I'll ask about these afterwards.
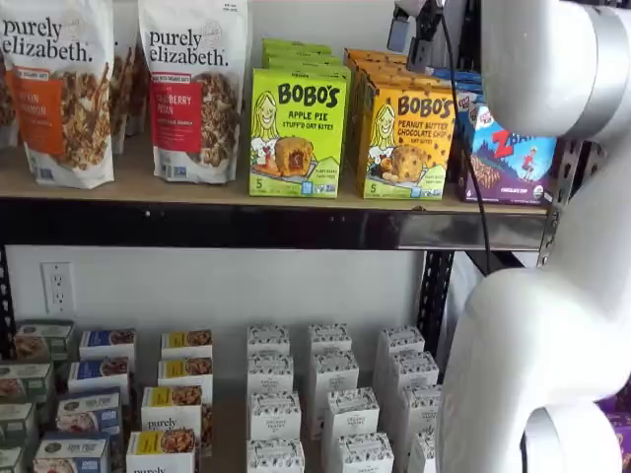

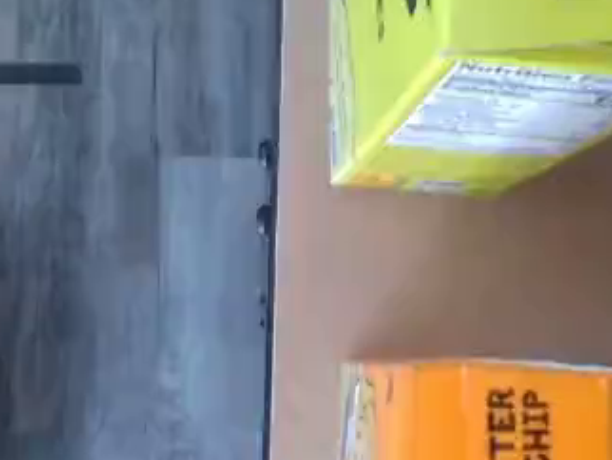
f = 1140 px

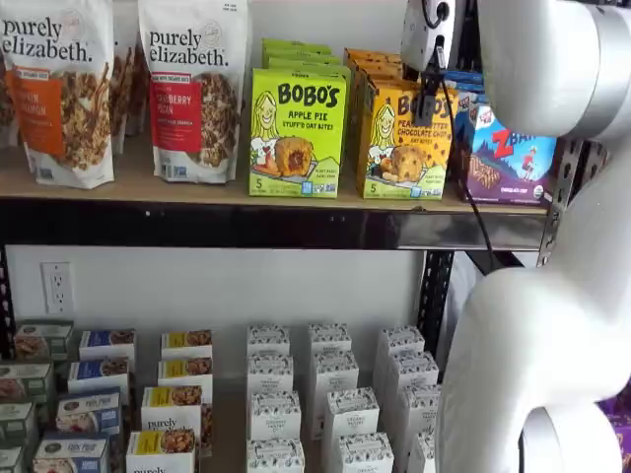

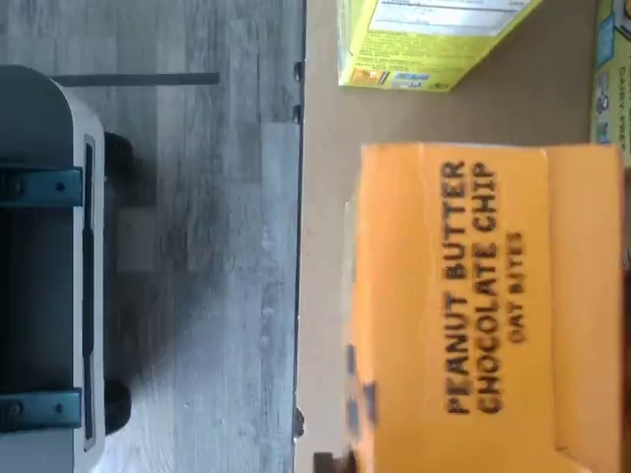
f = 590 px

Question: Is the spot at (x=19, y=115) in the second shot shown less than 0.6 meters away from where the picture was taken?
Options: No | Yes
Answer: No

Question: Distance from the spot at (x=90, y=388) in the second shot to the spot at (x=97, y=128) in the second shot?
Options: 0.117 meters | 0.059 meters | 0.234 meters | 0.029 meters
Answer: 0.234 meters

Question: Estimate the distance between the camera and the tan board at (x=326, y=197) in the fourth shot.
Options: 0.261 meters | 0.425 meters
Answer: 0.261 meters

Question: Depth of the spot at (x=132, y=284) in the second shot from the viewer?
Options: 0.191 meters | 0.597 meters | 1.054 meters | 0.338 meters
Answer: 1.054 meters

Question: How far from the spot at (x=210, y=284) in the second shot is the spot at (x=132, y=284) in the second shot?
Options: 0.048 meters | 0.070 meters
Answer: 0.070 meters

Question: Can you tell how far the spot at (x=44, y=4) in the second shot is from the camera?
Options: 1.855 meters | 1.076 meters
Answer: 1.076 meters

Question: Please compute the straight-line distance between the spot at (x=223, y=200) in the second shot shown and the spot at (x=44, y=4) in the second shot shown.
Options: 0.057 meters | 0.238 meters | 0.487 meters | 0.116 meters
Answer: 0.238 meters

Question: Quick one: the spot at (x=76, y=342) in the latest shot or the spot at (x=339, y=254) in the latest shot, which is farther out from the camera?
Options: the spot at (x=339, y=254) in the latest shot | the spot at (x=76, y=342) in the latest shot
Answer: the spot at (x=76, y=342) in the latest shot

